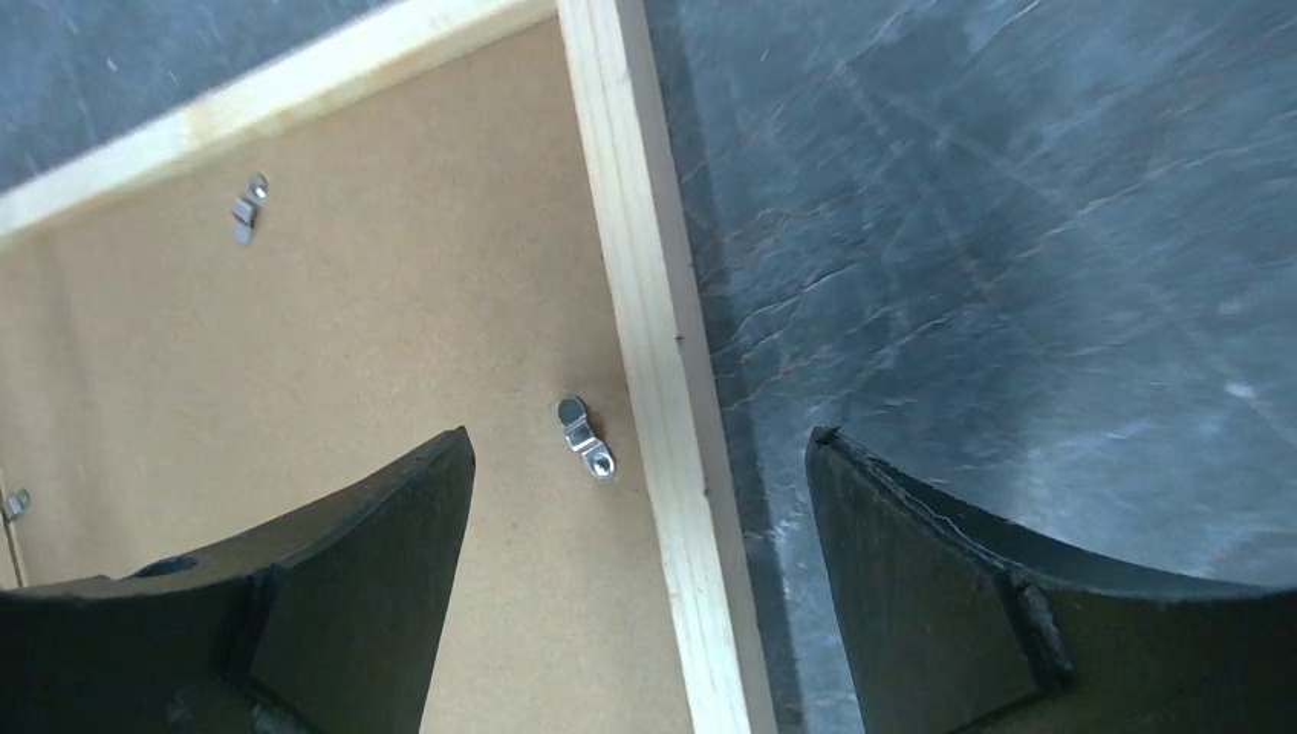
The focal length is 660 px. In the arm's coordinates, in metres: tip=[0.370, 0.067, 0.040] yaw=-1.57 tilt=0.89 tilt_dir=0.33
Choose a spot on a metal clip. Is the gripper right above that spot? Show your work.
Metal clip: pixel (250, 202)
Spot straight below the gripper: (658, 435)
Gap right in the picture ≈ -0.137 m
Gap up in the picture ≈ 0.066 m
Picture right, in the arm's axes = (cos(yaw), sin(yaw)) = (cos(-1.57), sin(-1.57)) = (0.001, -1.000)
Picture up, in the arm's axes = (-sin(yaw), cos(yaw)) = (1.000, 0.001)
Move = gap right · picture right + gap up · picture up = -0.137 · (0.001, -1.000) + 0.066 · (1.000, 0.001) = (0.066, 0.137) m
Goal = tip + move = (0.370, 0.067) + (0.066, 0.137) = (0.436, 0.204) m
Length of the move = √(0.066² + 0.137²) = 0.152 m
Lined up (within 0.02 m)? 0.152 ≥ 0.02, so no
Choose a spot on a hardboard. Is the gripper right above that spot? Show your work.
Hardboard: pixel (227, 373)
Spot straight below the gripper: (658, 435)
Gap right in the picture ≈ -0.157 m
Gap up in the picture ≈ 0.011 m
Picture right, in the arm's axes = (cos(yaw), sin(yaw)) = (cos(-1.57), sin(-1.57)) = (0.001, -1.000)
Picture up, in the arm's axes = (-sin(yaw), cos(yaw)) = (1.000, 0.001)
Move = gap right · picture right + gap up · picture up = -0.157 · (0.001, -1.000) + 0.011 · (1.000, 0.001) = (0.011, 0.157) m
Goal = tip + move = (0.370, 0.067) + (0.011, 0.157) = (0.381, 0.224) m
Length of the move = √(0.011² + 0.157²) = 0.157 m
Lined up (within 0.02 m)? 0.157 ≥ 0.02, so no
